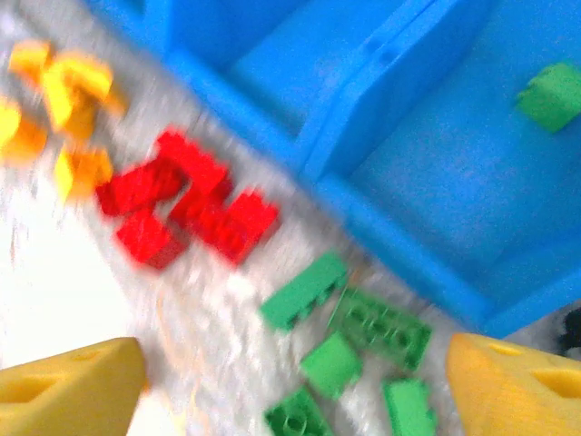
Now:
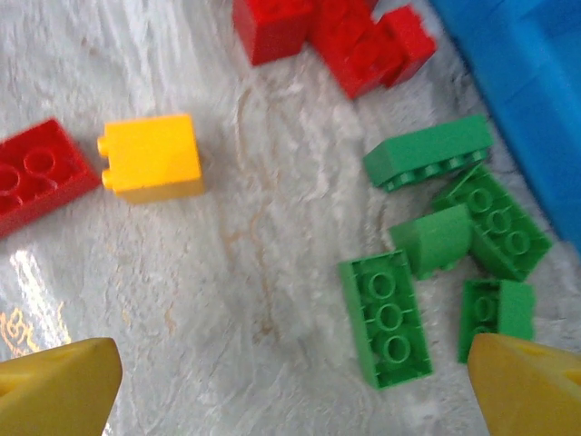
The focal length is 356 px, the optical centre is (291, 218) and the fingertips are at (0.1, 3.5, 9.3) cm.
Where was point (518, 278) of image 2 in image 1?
[409, 374]
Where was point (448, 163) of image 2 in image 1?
[317, 300]
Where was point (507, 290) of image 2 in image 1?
[398, 393]
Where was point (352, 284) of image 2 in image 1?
[272, 431]
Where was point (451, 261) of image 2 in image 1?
[349, 377]
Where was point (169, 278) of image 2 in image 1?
out of view
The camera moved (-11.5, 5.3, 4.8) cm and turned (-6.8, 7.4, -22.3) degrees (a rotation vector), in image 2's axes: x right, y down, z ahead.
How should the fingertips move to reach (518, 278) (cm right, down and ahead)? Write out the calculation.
Same point in image 1: (409, 374)
Lens distortion: small
Without the rotation = (409, 374) rotated by (6.8, -7.4, 22.3) degrees = (302, 346)
Shift in x = 302 − 518 = -216 px
Pixels from centre = 302 − 291 = 11 px
Depth = (focal length × move right − pixels from centre × move ahead) / shift = (356 × (-11.5) − 11 × 4.8) / (-216) = (-4094 − 52.8) / (-216) = -4146.8 / (-216) = 19.2 cm
Right of the camera ≈ 12.4 cm
Down from the camera ≈ 3.3 cm
From the fingertips = (right, down, depth) − fingertips = (12.4, 3.3, 19.2) − (0.1, 3.5, 9.3) = (12.3, -0.2, 9.9) cm
Is that point where the fingertips would close? no
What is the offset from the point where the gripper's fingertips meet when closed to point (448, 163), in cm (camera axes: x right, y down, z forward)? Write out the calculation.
Same point in image 1: (317, 300)
Lens distortion: small
Without the rotation = (317, 300) rotated by (6.8, -7.4, 22.3) degrees = (247, 253)
Shift in x = 247 − 448 = -201 px
Pixels from centre = 247 − 291 = -44 px
Depth = (focal length × move right − pixels from centre × move ahead) / shift = (356 × (-11.5) − (-44) × 4.8) / (-201) = (-4094 − (-211.2)) / (-201) = -3882.8 / (-201) = 19.3 cm
Right of the camera = (x − centre x) × depth / focal length = (448 − 291) × 19.3 / 356 = 8.5 cm
Down from the camera = (y − centre y) × depth / focal length = (163 − 218) × 19.3 / 356 = -3.0 cm
From the fingertips = (right, down, depth) − fingertips = (8.5, -3.0, 19.3) − (0.1, 3.5, 9.3) = (8.4, -6.5, 10.0) cm
Is that point where the fingertips would close? no
